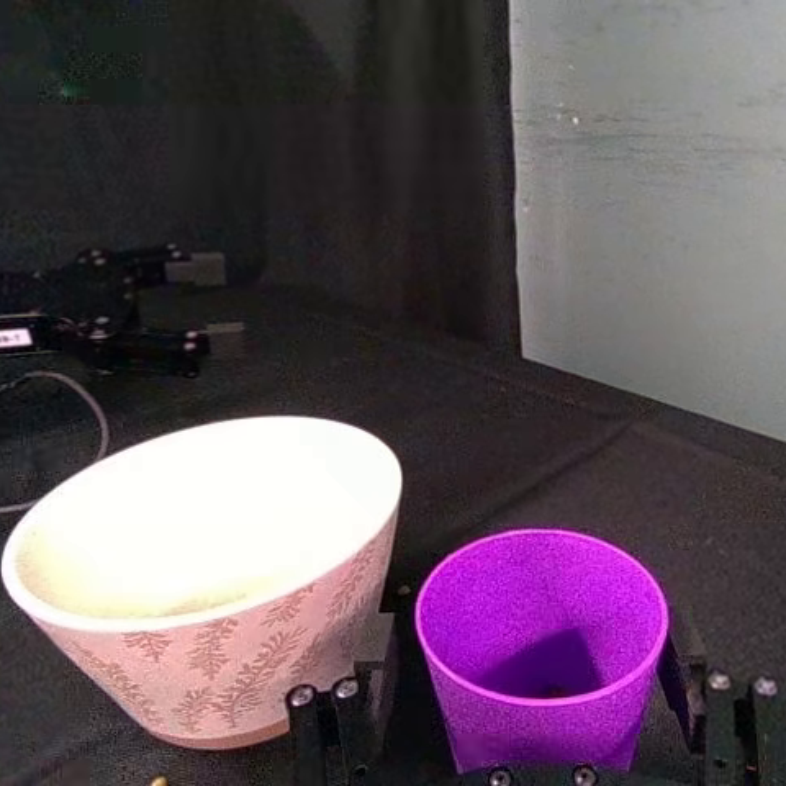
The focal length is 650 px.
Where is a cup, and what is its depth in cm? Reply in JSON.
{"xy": [205, 569], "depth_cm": 28.7}
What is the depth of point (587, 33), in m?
0.739
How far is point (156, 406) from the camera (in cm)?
50.5
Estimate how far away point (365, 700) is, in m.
0.132
